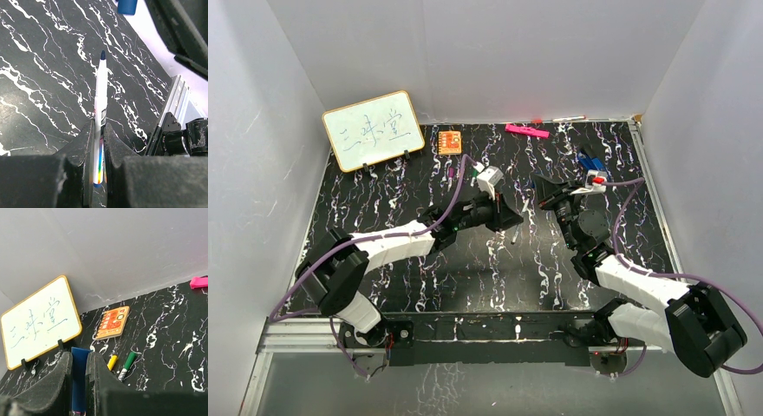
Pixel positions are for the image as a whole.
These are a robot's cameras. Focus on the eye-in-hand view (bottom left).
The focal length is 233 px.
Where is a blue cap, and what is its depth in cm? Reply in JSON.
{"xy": [79, 378], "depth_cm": 14.5}
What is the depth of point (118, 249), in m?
0.600
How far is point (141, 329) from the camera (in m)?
0.539
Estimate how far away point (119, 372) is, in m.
0.481
